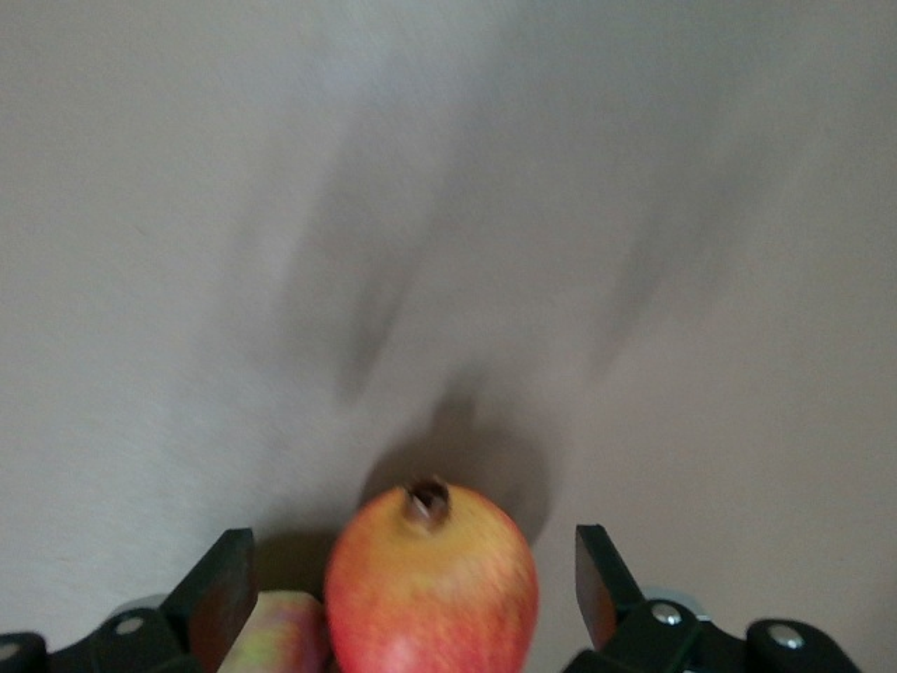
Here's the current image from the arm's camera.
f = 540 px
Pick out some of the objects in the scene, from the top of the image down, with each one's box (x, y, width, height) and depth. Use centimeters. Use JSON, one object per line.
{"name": "red yellow apple", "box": [325, 480, 213, 193], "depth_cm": 16.2}
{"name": "red yellow apple", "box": [219, 592, 112, 81], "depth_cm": 18.9}

